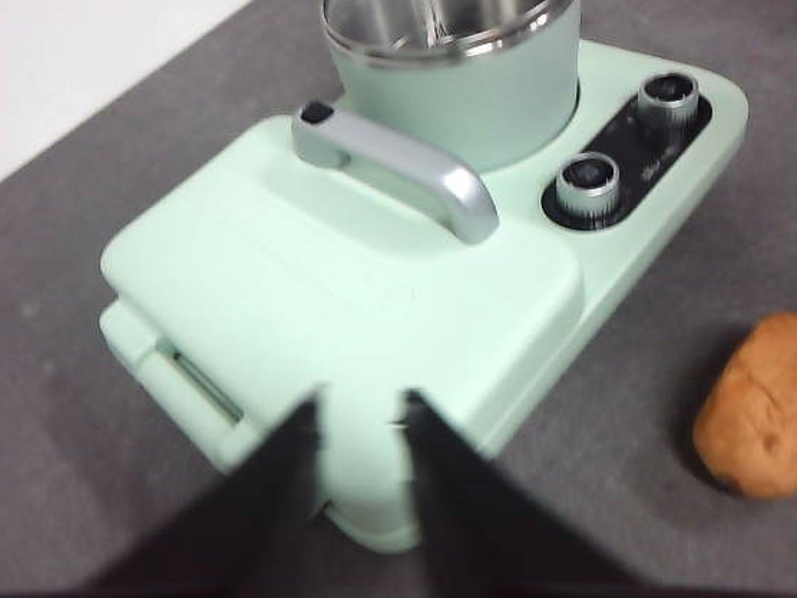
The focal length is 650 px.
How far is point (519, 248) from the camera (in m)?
0.321
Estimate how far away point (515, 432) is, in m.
0.353
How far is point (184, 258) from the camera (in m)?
0.382
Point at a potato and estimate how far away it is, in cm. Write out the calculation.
Position in the image: (757, 405)
Edges: (751, 330), (751, 496)
Span in the image = 496 - 330 = 166 px
Physical span ~ 7.4 cm
Distance from the camera = focal length * physical span / span in the image = 650 * 7.4 / 166 = 29.0 cm
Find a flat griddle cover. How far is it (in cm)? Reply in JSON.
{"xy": [326, 299], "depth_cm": 33.3}
